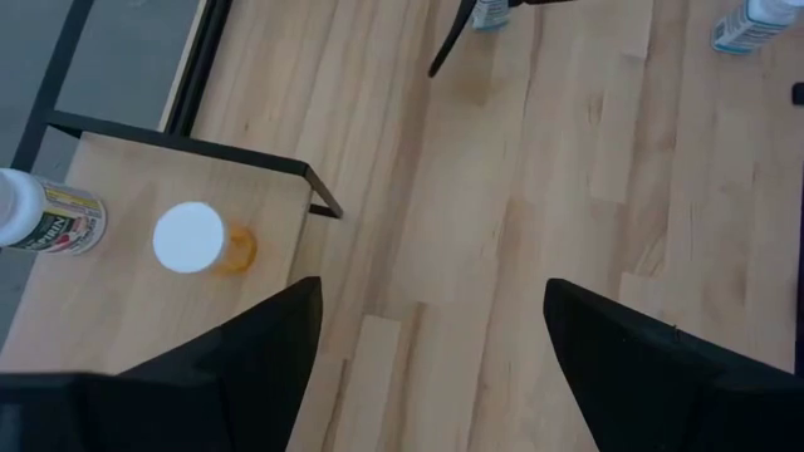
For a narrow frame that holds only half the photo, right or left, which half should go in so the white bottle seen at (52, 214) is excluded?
Right
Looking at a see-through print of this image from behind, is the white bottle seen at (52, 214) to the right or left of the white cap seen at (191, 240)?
Right
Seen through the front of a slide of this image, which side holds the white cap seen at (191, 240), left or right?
Left
